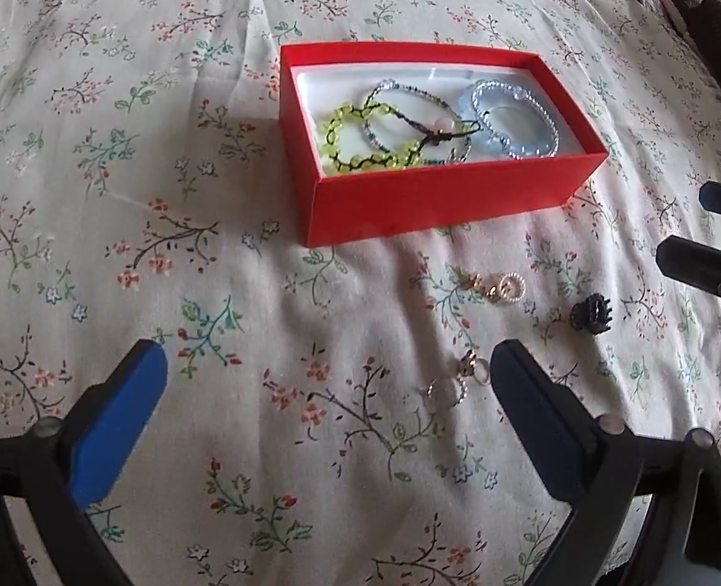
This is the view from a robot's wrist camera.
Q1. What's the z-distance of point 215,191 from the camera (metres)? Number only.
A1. 0.187

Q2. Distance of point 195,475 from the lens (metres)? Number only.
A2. 0.142

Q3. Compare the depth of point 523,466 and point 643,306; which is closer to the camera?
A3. point 523,466

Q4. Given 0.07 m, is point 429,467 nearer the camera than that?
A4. No

